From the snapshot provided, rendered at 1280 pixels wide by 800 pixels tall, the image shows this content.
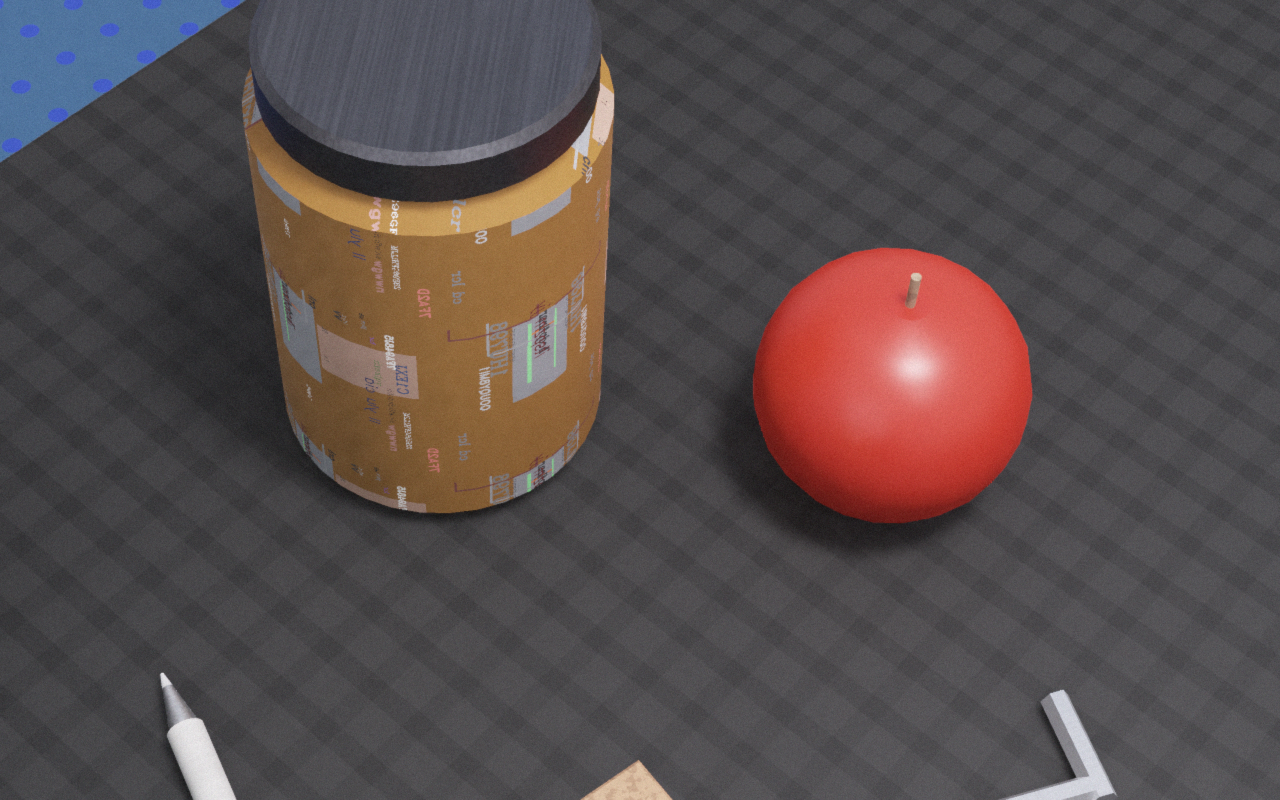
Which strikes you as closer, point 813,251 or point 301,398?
point 301,398

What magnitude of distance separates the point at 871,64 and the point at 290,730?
277 mm

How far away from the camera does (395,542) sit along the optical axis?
531 mm

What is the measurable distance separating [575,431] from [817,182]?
0.12 metres

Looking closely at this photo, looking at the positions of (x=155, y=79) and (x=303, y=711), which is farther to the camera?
(x=155, y=79)

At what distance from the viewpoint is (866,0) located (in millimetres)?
659

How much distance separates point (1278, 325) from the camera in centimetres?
58.7

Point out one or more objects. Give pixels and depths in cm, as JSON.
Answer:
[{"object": "jar", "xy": [434, 237], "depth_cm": 44.6}]

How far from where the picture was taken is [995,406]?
502 millimetres

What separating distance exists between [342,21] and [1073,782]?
0.24 m

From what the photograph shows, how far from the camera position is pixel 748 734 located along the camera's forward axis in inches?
19.80

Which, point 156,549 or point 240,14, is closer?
point 156,549

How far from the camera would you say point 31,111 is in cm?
158.4

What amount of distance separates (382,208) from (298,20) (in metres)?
0.05

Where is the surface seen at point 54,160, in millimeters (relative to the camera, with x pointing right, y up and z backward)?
(-168, 69, -604)

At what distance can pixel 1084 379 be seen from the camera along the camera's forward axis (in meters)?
0.57

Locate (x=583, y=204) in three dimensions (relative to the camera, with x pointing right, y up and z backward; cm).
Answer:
(-1.3, 4.3, -46.7)

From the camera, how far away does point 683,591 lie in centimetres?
52.6
